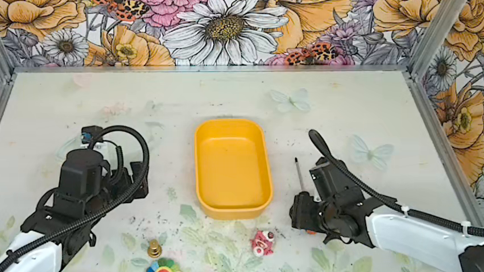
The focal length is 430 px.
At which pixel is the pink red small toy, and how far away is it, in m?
(261, 242), 0.864 m
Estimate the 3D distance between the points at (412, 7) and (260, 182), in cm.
61.3
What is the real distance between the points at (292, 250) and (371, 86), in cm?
56.6
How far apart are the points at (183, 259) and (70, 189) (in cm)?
34.9
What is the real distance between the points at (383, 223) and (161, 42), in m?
0.778
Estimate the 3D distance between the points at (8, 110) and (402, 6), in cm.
107.2
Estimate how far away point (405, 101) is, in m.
1.190
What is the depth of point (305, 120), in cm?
113.4
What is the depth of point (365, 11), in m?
1.139
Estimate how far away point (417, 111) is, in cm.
116.0
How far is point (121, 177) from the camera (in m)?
0.718
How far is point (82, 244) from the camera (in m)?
0.639
